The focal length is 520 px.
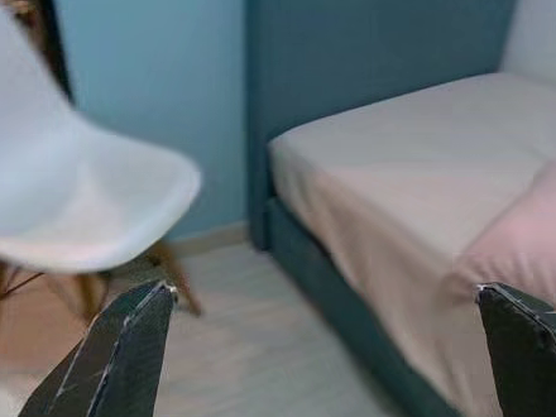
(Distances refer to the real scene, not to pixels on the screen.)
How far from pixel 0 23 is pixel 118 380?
108.9cm

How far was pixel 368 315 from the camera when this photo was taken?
3.318 feet

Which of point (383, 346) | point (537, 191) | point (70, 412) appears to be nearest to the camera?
point (70, 412)

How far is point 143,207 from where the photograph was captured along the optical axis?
933 millimetres

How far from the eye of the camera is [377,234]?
92.9cm

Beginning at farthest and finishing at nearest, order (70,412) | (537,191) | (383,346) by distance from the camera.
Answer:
(383,346), (537,191), (70,412)

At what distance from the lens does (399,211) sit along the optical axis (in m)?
0.913

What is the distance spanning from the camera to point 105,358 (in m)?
0.080

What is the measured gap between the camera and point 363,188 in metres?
0.986

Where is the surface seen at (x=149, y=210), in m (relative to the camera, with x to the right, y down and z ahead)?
(-0.224, 0.005, 0.928)

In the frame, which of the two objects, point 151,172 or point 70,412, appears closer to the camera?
point 70,412

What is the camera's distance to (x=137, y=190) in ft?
3.194

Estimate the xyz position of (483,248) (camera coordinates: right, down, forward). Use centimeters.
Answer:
(29.6, 5.8, 73.3)

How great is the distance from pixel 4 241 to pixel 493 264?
751mm

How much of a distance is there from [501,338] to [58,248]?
843 mm

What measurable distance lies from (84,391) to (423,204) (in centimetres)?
90.1

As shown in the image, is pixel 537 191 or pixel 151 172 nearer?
pixel 537 191

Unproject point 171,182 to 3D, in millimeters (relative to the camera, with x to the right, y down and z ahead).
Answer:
(-197, -47, 983)

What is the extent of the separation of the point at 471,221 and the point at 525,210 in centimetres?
13.6

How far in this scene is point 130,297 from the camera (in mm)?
100

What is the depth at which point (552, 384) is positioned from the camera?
3.10 inches

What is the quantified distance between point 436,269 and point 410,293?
0.254ft

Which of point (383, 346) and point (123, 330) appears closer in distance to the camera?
point (123, 330)
